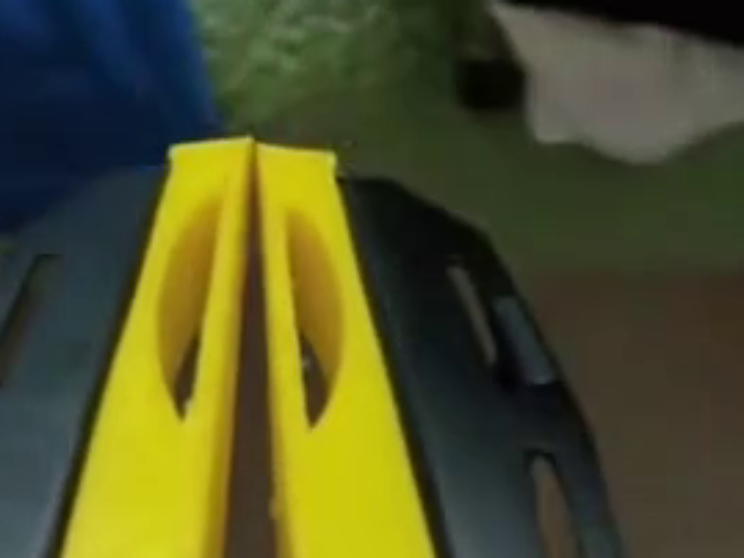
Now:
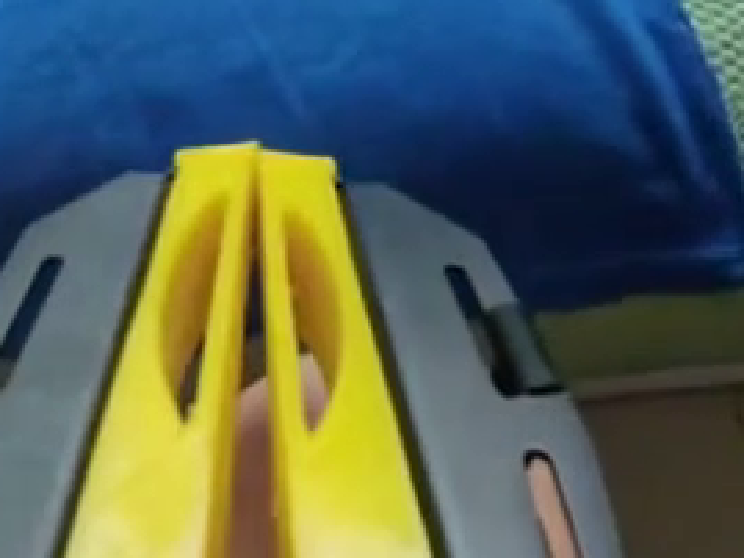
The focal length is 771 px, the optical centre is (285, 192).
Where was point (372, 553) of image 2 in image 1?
moved
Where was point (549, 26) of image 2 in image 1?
out of view
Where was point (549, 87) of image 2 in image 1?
out of view
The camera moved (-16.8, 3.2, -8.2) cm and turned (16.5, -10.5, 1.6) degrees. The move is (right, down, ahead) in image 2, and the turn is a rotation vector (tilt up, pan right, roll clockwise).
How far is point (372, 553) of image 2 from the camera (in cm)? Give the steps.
In image 1: it moved, so can't triangulate
Depth ≈ 6.6 cm
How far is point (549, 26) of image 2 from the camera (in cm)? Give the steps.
In image 1: out of view, so can't triangulate
Depth ≈ 30.1 cm
